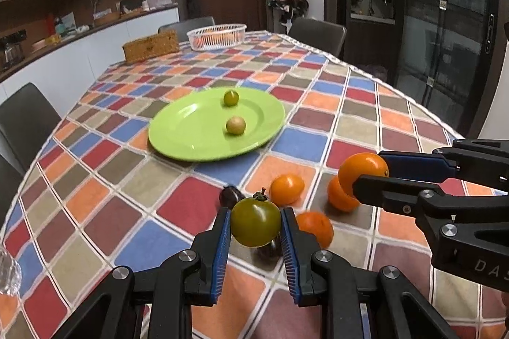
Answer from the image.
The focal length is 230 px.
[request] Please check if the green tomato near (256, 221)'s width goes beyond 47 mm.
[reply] Nope
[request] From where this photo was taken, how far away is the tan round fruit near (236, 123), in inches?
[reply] Roughly 12.5 in
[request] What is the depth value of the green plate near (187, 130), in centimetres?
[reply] Roughly 35.1 cm
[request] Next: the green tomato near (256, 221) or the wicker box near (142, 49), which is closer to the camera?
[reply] The green tomato
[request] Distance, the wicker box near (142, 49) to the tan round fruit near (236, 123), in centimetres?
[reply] Roughly 80.5 cm
